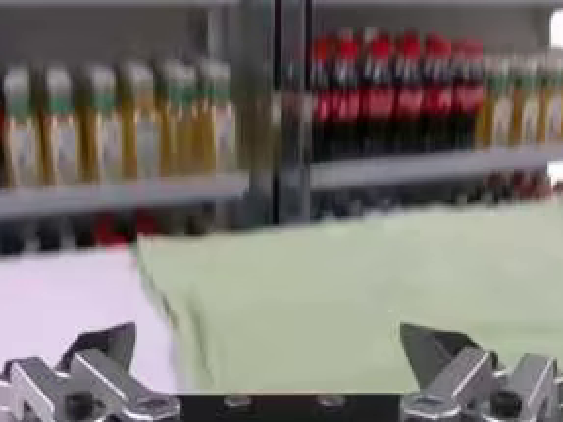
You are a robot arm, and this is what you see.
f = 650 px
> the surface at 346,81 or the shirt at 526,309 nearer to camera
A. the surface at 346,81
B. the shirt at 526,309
B. the shirt at 526,309
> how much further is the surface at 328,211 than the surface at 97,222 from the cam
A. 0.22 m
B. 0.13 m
A. 0.22 m
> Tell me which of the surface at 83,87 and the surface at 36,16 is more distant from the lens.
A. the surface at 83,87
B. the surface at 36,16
B. the surface at 36,16
